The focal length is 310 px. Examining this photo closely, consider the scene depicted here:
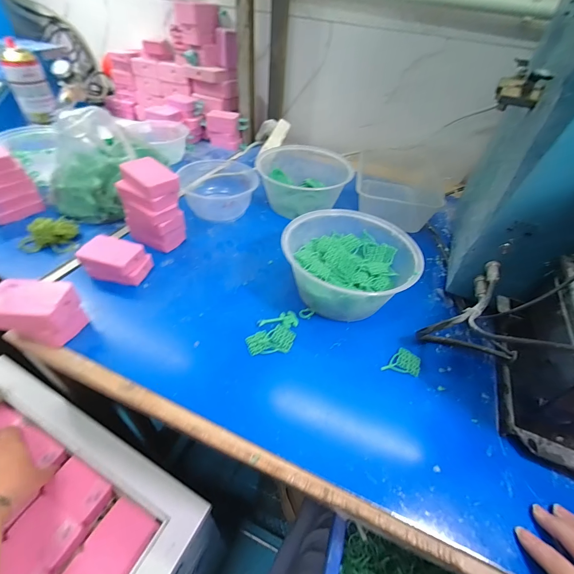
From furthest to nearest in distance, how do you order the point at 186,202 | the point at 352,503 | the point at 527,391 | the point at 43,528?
the point at 186,202 > the point at 43,528 > the point at 527,391 > the point at 352,503

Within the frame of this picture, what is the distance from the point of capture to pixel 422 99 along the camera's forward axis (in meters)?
0.64

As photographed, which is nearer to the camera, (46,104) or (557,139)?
(557,139)

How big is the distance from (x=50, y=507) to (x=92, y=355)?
0.21m

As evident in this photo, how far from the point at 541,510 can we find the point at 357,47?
0.81 metres

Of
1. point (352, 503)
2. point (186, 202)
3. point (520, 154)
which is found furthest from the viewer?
point (186, 202)

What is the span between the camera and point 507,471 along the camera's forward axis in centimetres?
27.5

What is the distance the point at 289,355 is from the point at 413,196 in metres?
0.43

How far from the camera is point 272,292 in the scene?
0.41 metres

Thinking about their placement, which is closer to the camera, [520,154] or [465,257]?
[520,154]

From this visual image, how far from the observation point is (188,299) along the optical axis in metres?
0.40

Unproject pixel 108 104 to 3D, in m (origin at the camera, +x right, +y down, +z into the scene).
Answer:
(-0.487, -0.499, 0.835)

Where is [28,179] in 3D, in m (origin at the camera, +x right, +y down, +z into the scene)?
(-0.416, -0.173, 0.492)

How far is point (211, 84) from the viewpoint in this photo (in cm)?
71.5

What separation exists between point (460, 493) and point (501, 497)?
35mm

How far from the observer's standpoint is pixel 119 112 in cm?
83.5

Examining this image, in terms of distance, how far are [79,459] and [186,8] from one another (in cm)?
84.0

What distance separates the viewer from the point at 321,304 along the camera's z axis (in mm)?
369

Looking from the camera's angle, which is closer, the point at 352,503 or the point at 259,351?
the point at 352,503

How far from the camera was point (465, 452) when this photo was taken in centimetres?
28.5

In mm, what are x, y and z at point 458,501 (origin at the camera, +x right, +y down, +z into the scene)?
(144, 180, 257)

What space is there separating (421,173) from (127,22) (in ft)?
2.75

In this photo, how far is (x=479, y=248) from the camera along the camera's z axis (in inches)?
14.34
